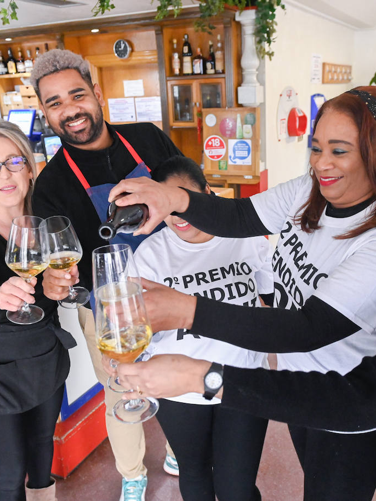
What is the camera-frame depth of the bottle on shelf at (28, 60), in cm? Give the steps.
Edges: (28, 49), (28, 72)
Physical size parallel to the image plane ≈ 27.2 cm
Size in pixels = 72 − 49 = 23 px
Focal length ≈ 470 px
Depth = focal length × physical size ÷ size in pixels = 470 × 27.2 ÷ 23 = 555.8 cm
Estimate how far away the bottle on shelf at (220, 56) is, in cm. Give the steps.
Edges: (219, 34), (220, 73)
Physical size parallel to the image plane ≈ 36.0 cm
Size in pixels = √((220 − 219)² + (73 − 34)²) = 39 px
Depth = focal length × physical size ÷ size in pixels = 470 × 36.0 ÷ 39 = 433.8 cm
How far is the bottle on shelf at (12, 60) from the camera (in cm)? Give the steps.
Edges: (10, 47), (12, 73)
Physical size parallel to the image plane ≈ 31.1 cm
Size in pixels = √((12 − 10)² + (73 − 47)²) = 26 px
Depth = focal length × physical size ÷ size in pixels = 470 × 31.1 ÷ 26 = 562.2 cm
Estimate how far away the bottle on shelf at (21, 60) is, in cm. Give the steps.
Edges: (18, 48), (22, 73)
Physical size parallel to the image plane ≈ 29.4 cm
Size in pixels = √((22 − 18)² + (73 − 48)²) = 25 px
Depth = focal length × physical size ÷ size in pixels = 470 × 29.4 ÷ 25 = 552.7 cm
